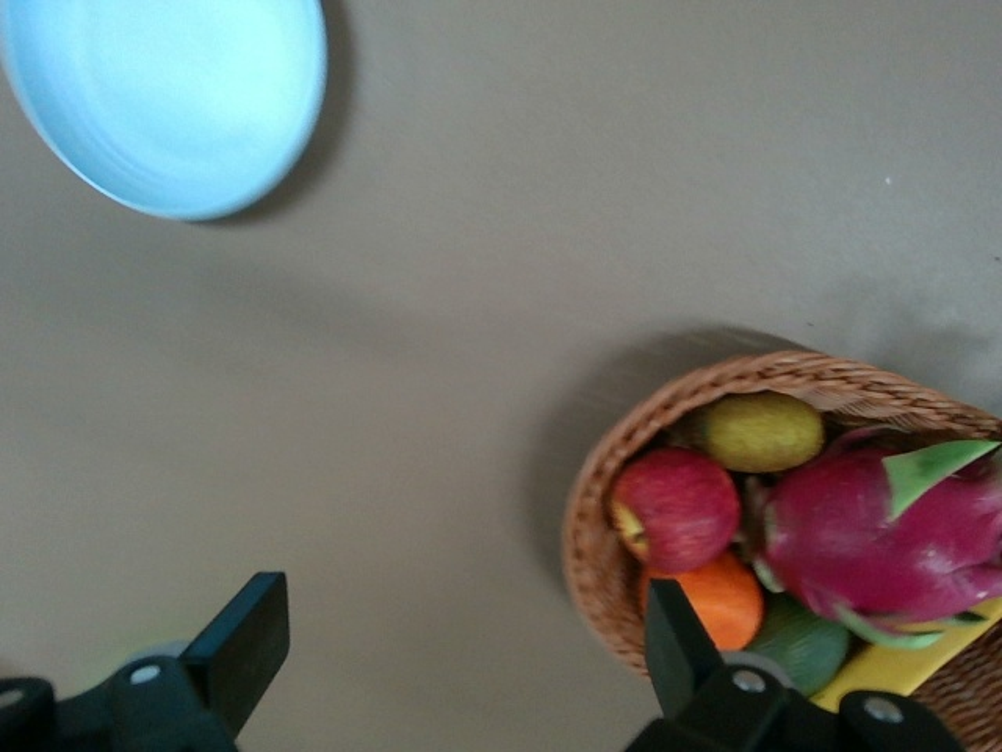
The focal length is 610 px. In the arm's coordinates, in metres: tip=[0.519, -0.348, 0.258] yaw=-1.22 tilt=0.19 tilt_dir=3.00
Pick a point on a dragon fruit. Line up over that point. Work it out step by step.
Dragon fruit: at (882, 536)
Where the gripper would land: (523, 379)
Error right in the picture ≈ 0.188 m
Error up in the picture ≈ -0.054 m
Picture right, in the arm's axes = (cos(yaw), sin(yaw)) = (cos(-1.22), sin(-1.22)) = (0.344, -0.939)
Picture up, in the arm's axes = (-sin(yaw), cos(yaw)) = (0.939, 0.344)
Move = error right × picture right + error up × picture up = 0.188 × (0.344, -0.939) + (-0.054) × (0.939, 0.344) = (0.014, -0.195) m
Goal = tip + move = (0.519, -0.348) + (0.014, -0.195) = (0.533, -0.543) m
Length of the move = √(0.014² + (-0.195)²) = 0.196 m
Lined up already (within 0.02 m)? 0.196 ≥ 0.02, so no
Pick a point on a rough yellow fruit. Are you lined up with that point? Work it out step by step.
Rough yellow fruit: at (763, 431)
Where the gripper would land: (523, 379)
Error right in the picture ≈ 0.139 m
Error up in the picture ≈ -0.013 m
Picture right, in the arm's axes = (cos(yaw), sin(yaw)) = (cos(-1.22), sin(-1.22)) = (0.344, -0.939)
Picture up, in the arm's axes = (-sin(yaw), cos(yaw)) = (0.939, 0.344)
Move = error right × picture right + error up × picture up = 0.139 × (0.344, -0.939) + (-0.013) × (0.939, 0.344) = (0.036, -0.135) m
Goal = tip + move = (0.519, -0.348) + (0.036, -0.135) = (0.555, -0.483) m
Length of the move = √(0.036² + (-0.135)²) = 0.140 m
Lined up (within 0.02 m)? 0.140 ≥ 0.02, so no
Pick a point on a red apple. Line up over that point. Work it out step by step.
Red apple: at (674, 505)
Where the gripper would land: (523, 379)
Error right in the picture ≈ 0.088 m
Error up in the picture ≈ -0.049 m
Picture right, in the arm's axes = (cos(yaw), sin(yaw)) = (cos(-1.22), sin(-1.22)) = (0.344, -0.939)
Picture up, in the arm's axes = (-sin(yaw), cos(yaw)) = (0.939, 0.344)
Move = error right × picture right + error up × picture up = 0.088 × (0.344, -0.939) + (-0.049) × (0.939, 0.344) = (-0.016, -0.099) m
Goal = tip + move = (0.519, -0.348) + (-0.016, -0.099) = (0.503, -0.447) m
Length of the move = √((-0.016)² + (-0.099)²) = 0.100 m
Lined up already (within 0.02 m)? 0.100 ≥ 0.02, so no
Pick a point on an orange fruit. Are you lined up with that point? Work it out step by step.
Orange fruit: at (725, 594)
Where the gripper would land: (523, 379)
Error right in the picture ≈ 0.125 m
Error up in the picture ≈ -0.115 m
Picture right, in the arm's axes = (cos(yaw), sin(yaw)) = (cos(-1.22), sin(-1.22)) = (0.344, -0.939)
Picture up, in the arm's axes = (-sin(yaw), cos(yaw)) = (0.939, 0.344)
Move = error right × picture right + error up × picture up = 0.125 × (0.344, -0.939) + (-0.115) × (0.939, 0.344) = (-0.065, -0.157) m
Goal = tip + move = (0.519, -0.348) + (-0.065, -0.157) = (0.454, -0.505) m
Length of the move = √((-0.065)² + (-0.157)²) = 0.170 m
Lined up (within 0.02 m)? 0.170 ≥ 0.02, so no
